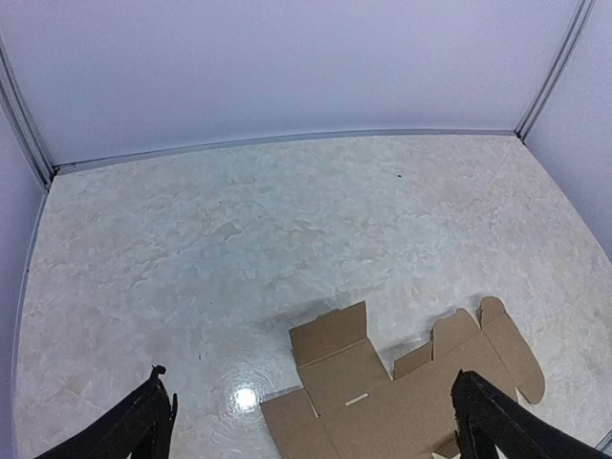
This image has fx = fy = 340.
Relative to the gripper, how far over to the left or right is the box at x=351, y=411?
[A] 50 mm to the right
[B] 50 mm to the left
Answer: [A] 50 mm to the right
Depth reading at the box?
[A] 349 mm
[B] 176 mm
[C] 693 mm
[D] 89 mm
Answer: [A] 349 mm
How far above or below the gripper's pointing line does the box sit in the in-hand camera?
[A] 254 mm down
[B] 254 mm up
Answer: [A] 254 mm down
